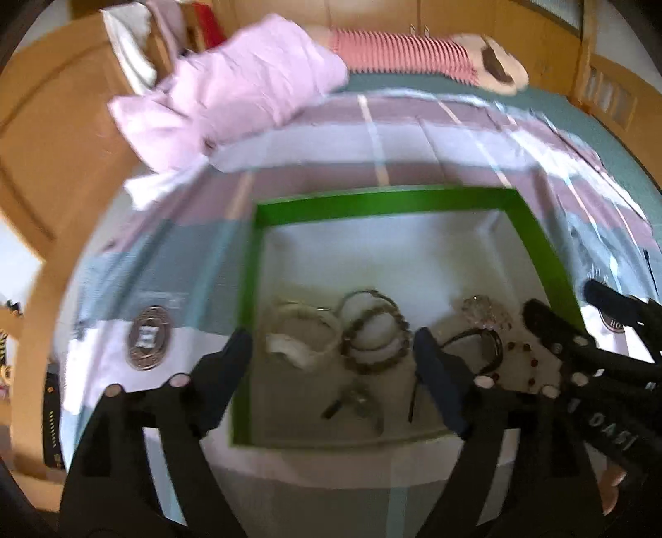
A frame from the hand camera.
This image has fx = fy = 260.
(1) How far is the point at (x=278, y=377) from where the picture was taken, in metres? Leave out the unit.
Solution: 0.196
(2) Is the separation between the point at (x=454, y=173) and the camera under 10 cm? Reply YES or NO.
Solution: NO
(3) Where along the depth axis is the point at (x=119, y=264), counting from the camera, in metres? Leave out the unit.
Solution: 0.275
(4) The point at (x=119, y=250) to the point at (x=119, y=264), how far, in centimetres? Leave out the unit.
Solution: 2.9
